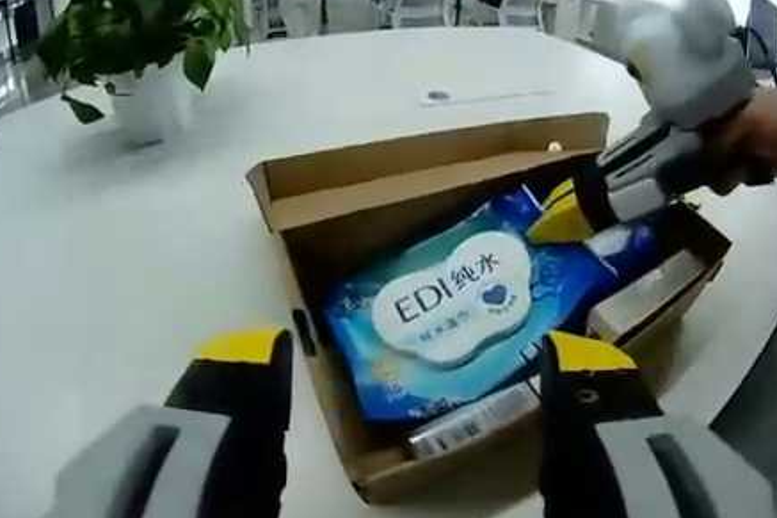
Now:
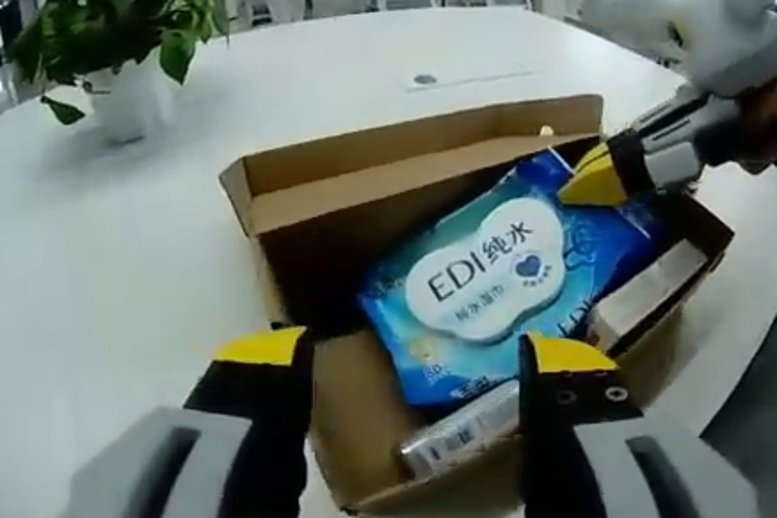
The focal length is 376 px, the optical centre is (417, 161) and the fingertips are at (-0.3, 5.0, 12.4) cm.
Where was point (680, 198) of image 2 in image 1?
[678, 211]
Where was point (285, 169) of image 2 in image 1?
[304, 176]
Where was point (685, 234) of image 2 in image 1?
[684, 244]
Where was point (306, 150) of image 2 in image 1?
[326, 157]
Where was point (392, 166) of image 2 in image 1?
[407, 175]
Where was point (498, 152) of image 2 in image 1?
[510, 164]
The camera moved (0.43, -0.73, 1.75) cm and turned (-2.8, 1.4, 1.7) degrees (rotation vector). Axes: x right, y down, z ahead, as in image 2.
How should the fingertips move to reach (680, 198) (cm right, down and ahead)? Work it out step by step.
Match in image 1: (678, 211)
Lens distortion: too large to triangulate
Depth: about 24.0 cm
Right of the camera: about 20.5 cm
Down from the camera: about 2.9 cm
From the fingertips = (right, down, depth) - fingertips = (20.5, 2.9, 24.0) - (-0.3, 5.0, 12.4) = (20.8, -2.1, 11.6) cm
Would the fingertips close on that exact spot? no
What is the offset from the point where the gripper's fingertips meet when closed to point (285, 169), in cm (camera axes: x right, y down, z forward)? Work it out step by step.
Match in image 1: (304, 176)
Lens distortion: small
Without the rotation = (304, 176) rotated by (2.8, -1.4, -1.7) degrees = (294, 161)
Disparity in x = 294 - 285 = 9 px, too small to triangulate
Depth: about 34.4 cm
Right of the camera: about -12.7 cm
Down from the camera: about 0.8 cm
From the fingertips = (right, down, depth) - fingertips = (-12.7, 0.8, 34.4) - (-0.3, 5.0, 12.4) = (-12.4, -4.2, 22.0) cm
Would the fingertips close on that exact spot? no
